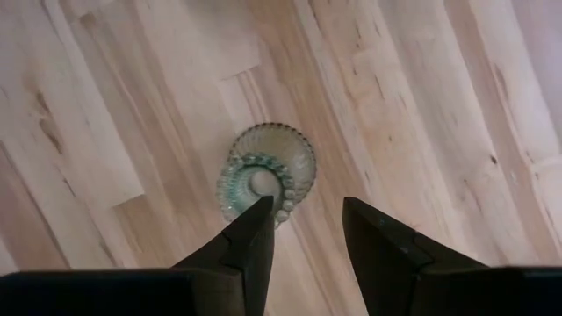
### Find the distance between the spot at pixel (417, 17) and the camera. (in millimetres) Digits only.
207

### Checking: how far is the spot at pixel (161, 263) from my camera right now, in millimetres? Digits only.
237

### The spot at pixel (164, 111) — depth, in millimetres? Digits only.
223

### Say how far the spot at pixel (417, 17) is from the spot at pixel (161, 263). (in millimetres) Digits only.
278

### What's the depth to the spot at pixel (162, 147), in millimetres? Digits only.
226

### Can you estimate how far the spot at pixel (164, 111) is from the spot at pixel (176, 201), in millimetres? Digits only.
72

